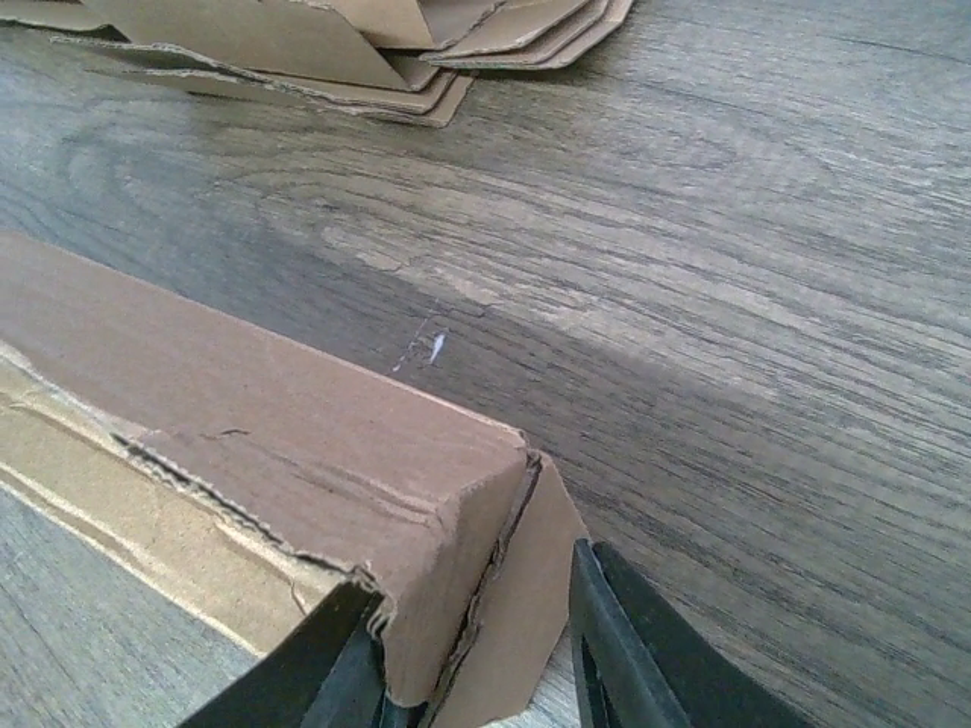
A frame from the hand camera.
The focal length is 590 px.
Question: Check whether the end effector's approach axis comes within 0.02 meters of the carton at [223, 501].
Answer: no

